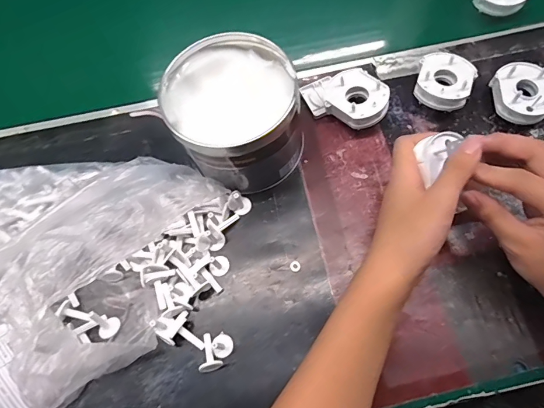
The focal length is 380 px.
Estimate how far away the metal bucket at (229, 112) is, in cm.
39.5
